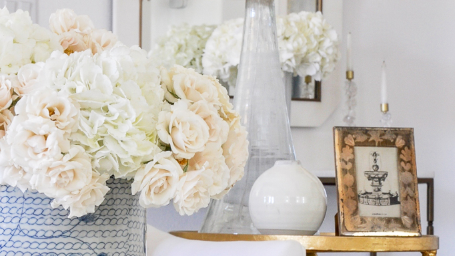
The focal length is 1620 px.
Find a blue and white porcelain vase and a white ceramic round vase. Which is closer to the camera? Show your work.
Blue and white porcelain vase: at (47, 248), depth ≈ 181.1 cm
White ceramic round vase: at (287, 200), depth ≈ 287.5 cm
Comparison: 181.1 < 287.5
Answer: blue and white porcelain vase
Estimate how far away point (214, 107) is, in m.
1.863
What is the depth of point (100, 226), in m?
1.827
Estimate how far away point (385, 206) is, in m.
3.117
